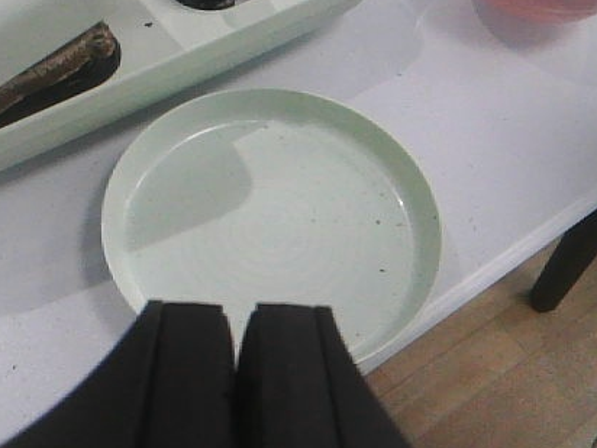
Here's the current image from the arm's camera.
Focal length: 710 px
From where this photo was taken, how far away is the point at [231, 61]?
0.427 metres.
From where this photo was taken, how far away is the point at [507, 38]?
0.516 metres.
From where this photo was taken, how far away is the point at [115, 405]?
0.083 metres.
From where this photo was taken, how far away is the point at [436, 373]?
1.227 metres.
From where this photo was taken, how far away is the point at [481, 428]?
1.190 metres.
